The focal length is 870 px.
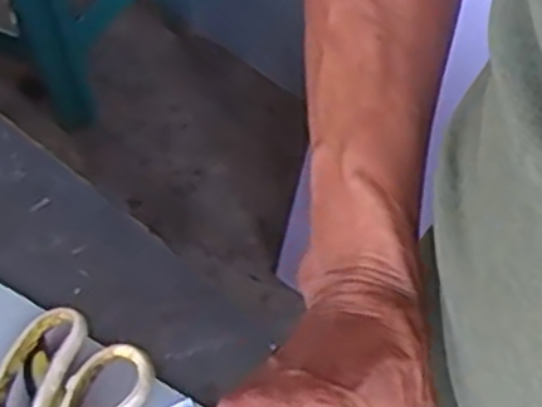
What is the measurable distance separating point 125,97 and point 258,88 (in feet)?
0.87

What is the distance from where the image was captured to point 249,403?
11.83 inches

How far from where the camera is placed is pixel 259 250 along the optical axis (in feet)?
4.89

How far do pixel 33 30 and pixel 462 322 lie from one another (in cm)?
151.0

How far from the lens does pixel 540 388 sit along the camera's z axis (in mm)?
255

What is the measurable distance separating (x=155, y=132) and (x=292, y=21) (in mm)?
414

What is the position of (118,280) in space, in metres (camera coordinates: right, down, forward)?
(-0.090, 0.048, 0.547)

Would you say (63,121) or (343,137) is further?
(63,121)

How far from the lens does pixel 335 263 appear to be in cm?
35.9

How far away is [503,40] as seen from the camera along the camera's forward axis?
299mm

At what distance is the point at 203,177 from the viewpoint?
161.9cm

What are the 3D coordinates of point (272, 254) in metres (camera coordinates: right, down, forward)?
(0.004, 0.087, 1.486)

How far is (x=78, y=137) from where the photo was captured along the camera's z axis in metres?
1.75

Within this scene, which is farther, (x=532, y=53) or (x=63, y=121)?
(x=63, y=121)

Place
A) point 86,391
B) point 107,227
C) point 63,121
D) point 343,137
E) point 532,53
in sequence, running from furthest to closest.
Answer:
point 63,121 > point 107,227 > point 86,391 > point 343,137 > point 532,53

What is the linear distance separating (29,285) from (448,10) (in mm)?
302

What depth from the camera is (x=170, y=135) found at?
170.5 centimetres

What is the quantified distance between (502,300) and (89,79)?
1598 millimetres

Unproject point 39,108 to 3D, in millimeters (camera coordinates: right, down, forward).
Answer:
(-465, -190, 1919)

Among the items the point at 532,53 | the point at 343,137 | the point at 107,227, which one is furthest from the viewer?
the point at 107,227

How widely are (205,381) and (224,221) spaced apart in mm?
1052

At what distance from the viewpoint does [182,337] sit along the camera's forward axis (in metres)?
0.51

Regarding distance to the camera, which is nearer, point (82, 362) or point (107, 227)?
point (82, 362)
